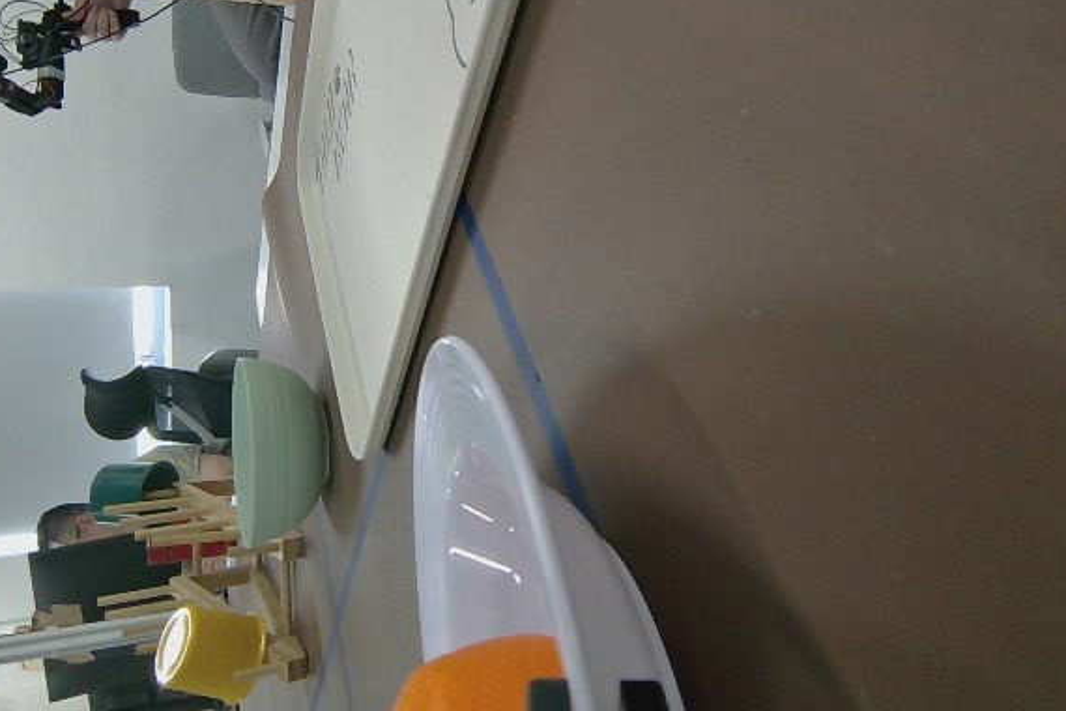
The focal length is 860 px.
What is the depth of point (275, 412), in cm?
57.2
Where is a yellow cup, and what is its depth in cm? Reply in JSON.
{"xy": [206, 644], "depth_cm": 71.4}
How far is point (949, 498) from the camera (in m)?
0.14
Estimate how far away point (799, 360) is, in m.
0.17
